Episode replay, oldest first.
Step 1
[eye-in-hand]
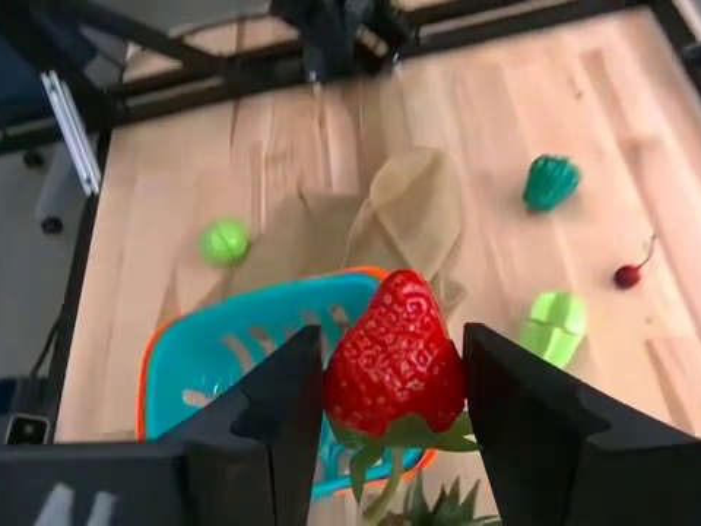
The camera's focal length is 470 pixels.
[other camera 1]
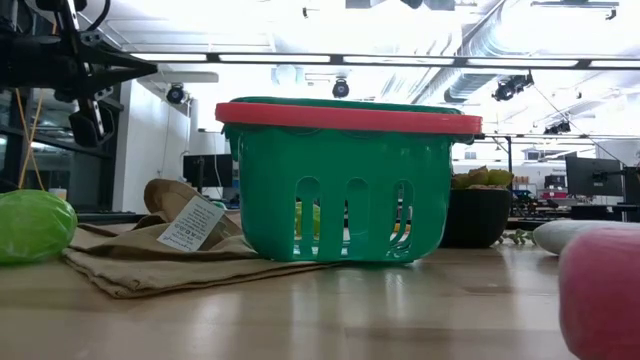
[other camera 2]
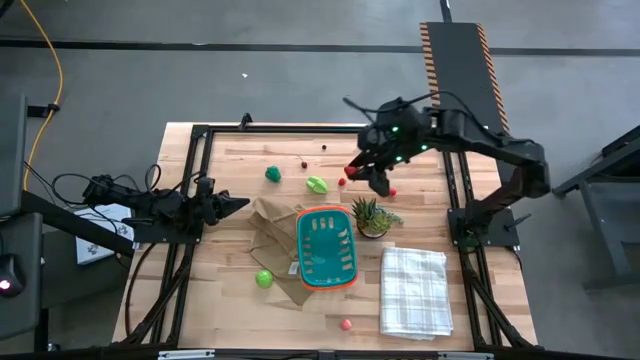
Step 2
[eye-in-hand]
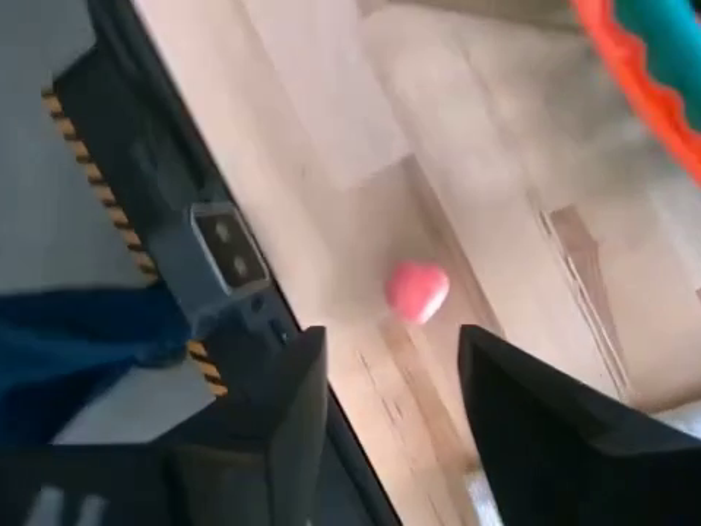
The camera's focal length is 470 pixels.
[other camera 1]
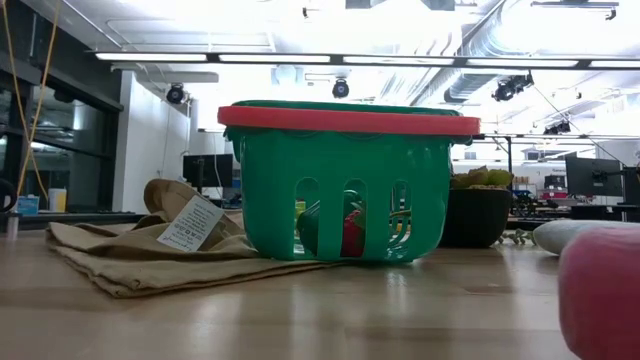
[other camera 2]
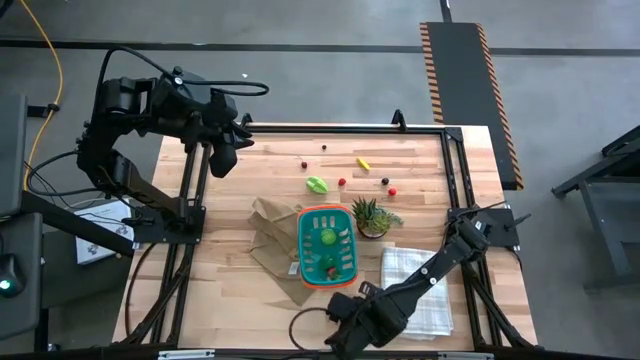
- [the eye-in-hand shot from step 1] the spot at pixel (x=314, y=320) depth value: 0.436 m.
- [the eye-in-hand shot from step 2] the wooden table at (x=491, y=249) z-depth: 0.233 m.
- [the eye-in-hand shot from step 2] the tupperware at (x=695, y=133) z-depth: 0.172 m.
